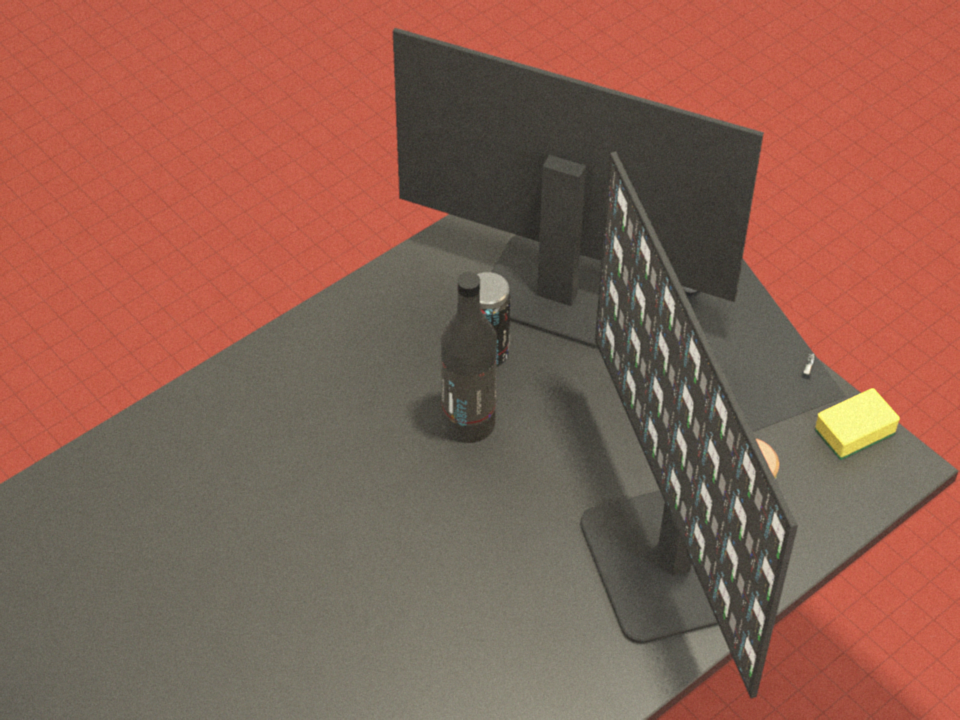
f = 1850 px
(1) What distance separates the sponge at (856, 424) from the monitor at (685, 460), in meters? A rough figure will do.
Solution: 0.4 metres
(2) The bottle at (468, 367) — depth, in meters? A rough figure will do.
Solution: 2.5 metres
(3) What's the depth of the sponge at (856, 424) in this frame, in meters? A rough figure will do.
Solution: 2.6 metres
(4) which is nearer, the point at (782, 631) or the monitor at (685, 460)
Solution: the monitor at (685, 460)
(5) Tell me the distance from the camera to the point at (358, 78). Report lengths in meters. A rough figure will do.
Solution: 4.2 metres
